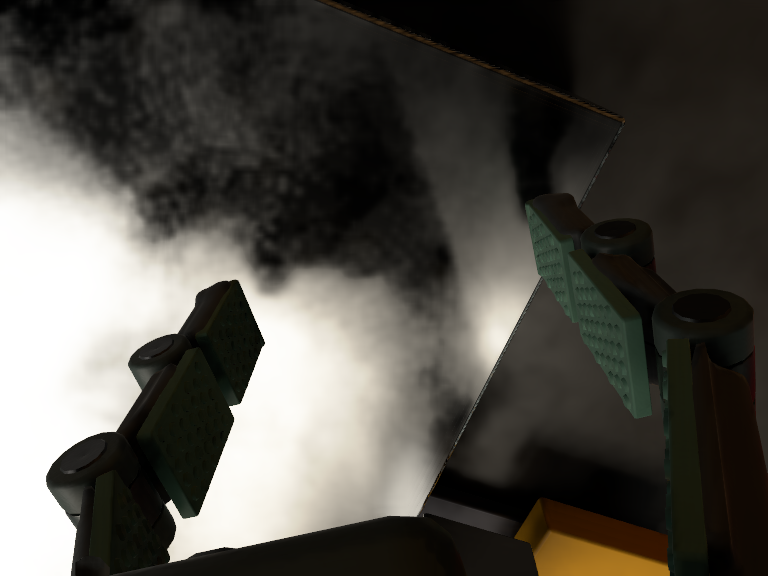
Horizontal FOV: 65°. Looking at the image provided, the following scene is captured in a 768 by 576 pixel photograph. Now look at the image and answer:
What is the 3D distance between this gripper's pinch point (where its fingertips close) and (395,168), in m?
0.05

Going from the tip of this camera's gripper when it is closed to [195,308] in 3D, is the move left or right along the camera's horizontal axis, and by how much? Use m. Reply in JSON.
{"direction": "left", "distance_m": 0.056}

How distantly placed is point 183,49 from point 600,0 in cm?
15.2

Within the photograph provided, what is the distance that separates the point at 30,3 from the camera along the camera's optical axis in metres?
0.17

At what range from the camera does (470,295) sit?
0.21m

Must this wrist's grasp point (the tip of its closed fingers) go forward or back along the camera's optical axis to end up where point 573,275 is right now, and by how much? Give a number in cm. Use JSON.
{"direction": "back", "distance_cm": 3.5}

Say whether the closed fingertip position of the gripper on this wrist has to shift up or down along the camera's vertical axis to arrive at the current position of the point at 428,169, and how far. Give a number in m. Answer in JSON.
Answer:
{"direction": "up", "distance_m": 0.041}

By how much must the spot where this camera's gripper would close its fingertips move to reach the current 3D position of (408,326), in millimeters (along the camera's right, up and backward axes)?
(7, -10, -43)

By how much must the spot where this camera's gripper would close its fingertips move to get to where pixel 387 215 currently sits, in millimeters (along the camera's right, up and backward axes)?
(0, 27, -26)

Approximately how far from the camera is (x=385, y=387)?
0.23 meters

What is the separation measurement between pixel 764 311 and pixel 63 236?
0.29 m

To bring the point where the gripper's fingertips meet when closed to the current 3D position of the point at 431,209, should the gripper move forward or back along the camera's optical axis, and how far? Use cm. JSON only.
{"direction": "forward", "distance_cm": 2.5}

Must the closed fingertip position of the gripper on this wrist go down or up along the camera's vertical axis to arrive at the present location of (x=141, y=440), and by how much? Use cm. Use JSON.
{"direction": "down", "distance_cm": 2.8}

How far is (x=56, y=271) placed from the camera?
0.684 feet

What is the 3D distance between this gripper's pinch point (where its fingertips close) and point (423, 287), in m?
0.04

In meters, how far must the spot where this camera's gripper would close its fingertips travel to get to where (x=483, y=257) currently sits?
0.05

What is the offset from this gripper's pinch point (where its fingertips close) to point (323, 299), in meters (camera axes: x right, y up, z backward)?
(-0.023, -0.001, -0.039)

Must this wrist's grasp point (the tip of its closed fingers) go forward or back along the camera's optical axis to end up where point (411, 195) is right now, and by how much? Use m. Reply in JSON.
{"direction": "forward", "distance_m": 0.023}

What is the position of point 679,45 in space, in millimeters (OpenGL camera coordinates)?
(113, 93, -231)

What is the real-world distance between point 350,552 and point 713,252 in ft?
0.91
